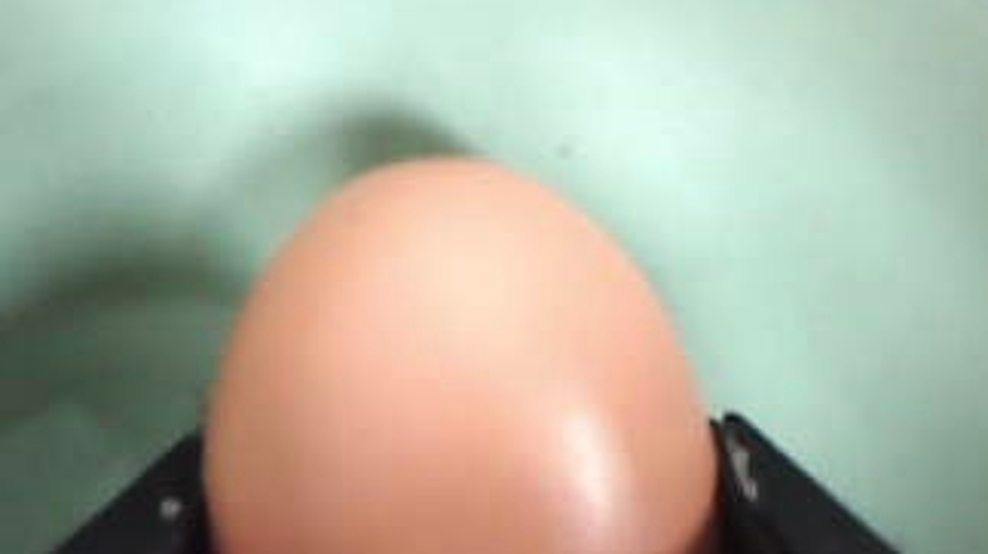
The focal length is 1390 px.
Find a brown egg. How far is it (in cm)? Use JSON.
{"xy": [457, 457], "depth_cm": 9.8}
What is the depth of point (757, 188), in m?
0.14
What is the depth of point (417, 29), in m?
0.14
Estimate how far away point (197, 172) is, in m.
0.14
